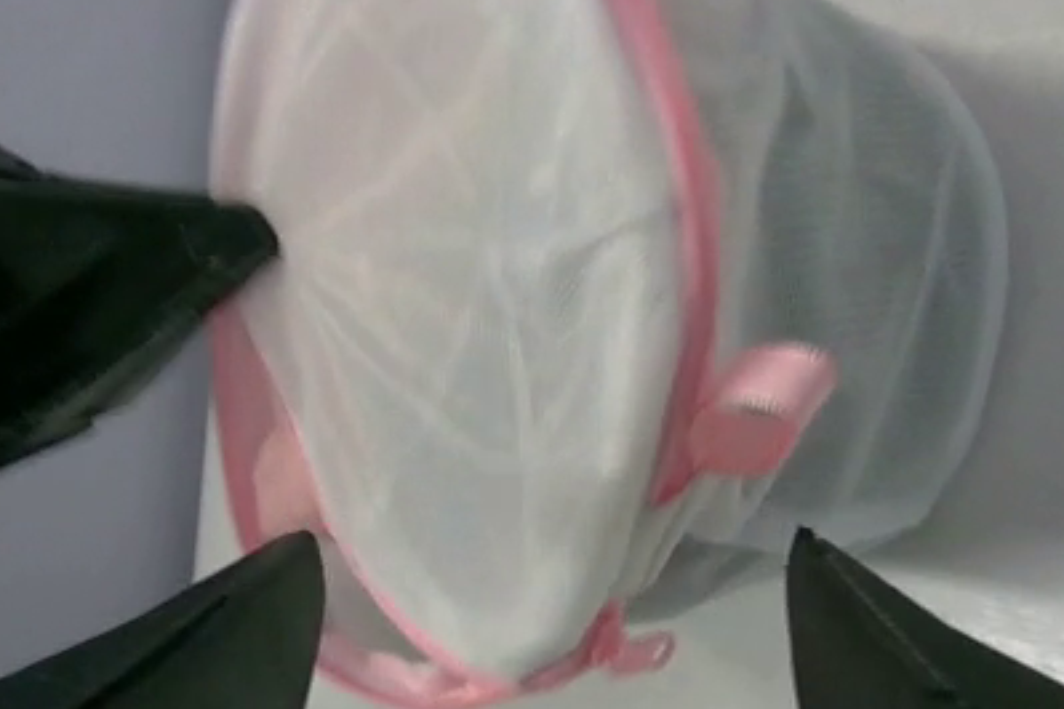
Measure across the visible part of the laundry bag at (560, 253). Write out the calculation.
Physical size ≈ 16.9 cm
Endpoints: (285, 257), (1004, 248)
Apparent size = √((1004 − 285)² + (257 − 248)²) = 719 px
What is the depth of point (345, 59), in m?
0.21
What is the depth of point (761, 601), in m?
0.31
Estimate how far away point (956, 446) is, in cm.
25.5
